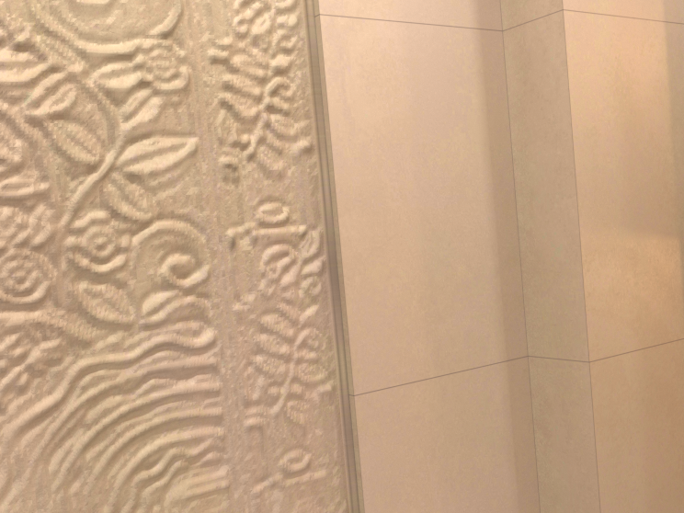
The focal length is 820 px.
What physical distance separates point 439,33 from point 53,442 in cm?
96

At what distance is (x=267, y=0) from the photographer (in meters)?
1.34

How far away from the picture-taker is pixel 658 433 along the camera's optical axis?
1599 millimetres

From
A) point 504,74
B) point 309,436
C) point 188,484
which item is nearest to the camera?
point 188,484

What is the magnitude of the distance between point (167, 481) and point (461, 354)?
590mm

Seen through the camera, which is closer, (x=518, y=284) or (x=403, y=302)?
(x=403, y=302)

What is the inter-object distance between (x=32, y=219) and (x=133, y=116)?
0.69ft

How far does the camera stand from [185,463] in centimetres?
123

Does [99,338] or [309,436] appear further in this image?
[309,436]

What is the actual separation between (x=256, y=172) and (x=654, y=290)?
831mm

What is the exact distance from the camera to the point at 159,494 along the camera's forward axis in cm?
121

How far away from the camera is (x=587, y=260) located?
1493 millimetres

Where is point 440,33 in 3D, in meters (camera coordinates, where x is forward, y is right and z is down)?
(1.51, 0.18, -0.41)

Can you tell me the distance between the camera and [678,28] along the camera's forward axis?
166 centimetres

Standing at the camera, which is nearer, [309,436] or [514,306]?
[309,436]

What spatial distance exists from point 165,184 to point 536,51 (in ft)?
2.46

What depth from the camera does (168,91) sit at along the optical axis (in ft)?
4.04

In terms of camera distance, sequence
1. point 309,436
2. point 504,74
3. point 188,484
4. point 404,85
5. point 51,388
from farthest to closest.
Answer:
point 504,74 > point 404,85 > point 309,436 > point 188,484 > point 51,388

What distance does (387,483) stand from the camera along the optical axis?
141cm

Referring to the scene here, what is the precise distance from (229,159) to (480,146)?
519mm

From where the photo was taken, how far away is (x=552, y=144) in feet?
4.98

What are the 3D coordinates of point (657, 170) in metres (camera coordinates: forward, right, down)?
(1.62, 0.63, -0.17)

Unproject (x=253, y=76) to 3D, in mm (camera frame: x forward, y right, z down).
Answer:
(1315, -142, -288)
